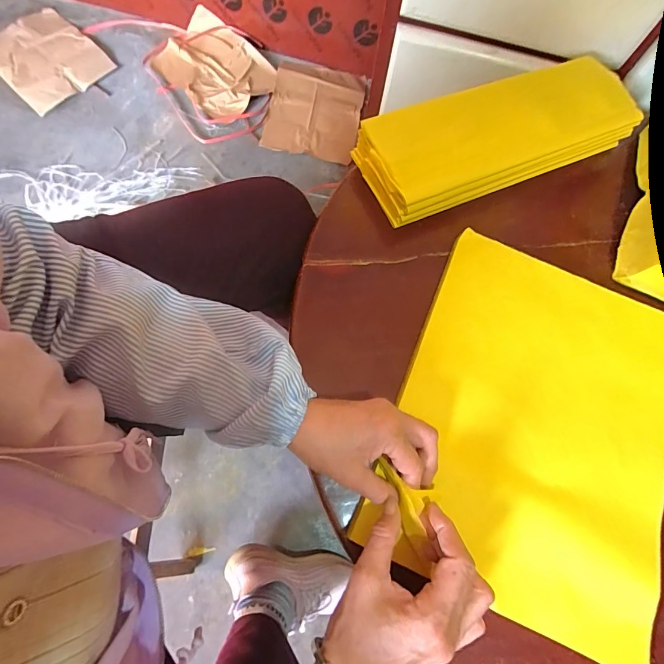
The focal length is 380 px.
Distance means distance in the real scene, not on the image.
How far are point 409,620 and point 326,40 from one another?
1423mm

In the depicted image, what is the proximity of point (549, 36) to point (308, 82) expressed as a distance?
2.627 feet

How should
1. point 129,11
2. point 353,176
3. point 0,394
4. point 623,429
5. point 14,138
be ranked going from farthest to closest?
point 129,11
point 14,138
point 353,176
point 623,429
point 0,394

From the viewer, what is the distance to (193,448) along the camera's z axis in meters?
0.841

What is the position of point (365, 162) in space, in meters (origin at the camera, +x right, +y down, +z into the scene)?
(0.040, -0.207, 0.461)

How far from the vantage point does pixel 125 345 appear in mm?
266

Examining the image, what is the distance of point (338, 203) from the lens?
46.5cm

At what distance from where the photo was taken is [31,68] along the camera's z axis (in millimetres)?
1144

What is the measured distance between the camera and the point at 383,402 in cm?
33.0

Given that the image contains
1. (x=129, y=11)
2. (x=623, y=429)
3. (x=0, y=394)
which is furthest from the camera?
(x=129, y=11)

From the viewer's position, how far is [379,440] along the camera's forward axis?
0.305m

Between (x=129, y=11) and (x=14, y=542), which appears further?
(x=129, y=11)

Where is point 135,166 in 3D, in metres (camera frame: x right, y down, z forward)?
(-0.544, -0.457, 1.044)

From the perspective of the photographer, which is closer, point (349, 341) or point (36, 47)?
point (349, 341)

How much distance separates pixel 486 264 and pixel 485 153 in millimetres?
132

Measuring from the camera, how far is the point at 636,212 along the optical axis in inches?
18.59

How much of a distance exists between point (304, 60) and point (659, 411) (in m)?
1.344

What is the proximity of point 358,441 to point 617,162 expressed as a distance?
0.537 m

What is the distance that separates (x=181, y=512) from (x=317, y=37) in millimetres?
1361

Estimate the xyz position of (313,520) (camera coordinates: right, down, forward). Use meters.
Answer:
(-0.040, 0.404, 0.807)

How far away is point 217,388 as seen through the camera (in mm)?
291

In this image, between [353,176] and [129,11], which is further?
[129,11]

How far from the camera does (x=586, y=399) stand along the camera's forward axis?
389 millimetres
